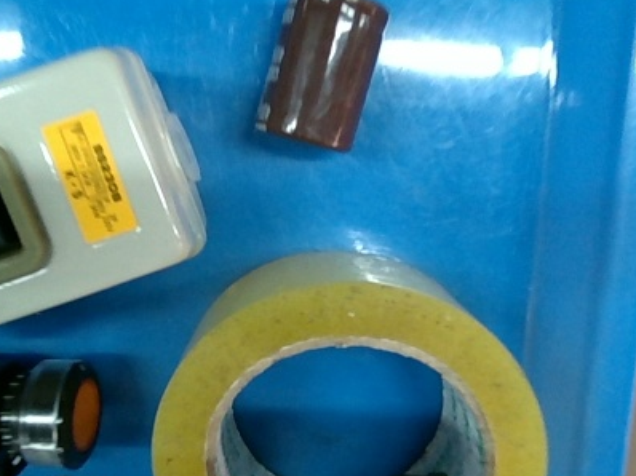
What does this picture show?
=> A blue surface holds a roll of tape, a brown cylinder, a pale device with an orange label, and a black and silver part with an orange face.
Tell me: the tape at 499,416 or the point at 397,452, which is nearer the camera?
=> The tape at 499,416
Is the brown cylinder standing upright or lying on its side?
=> Lying on its side
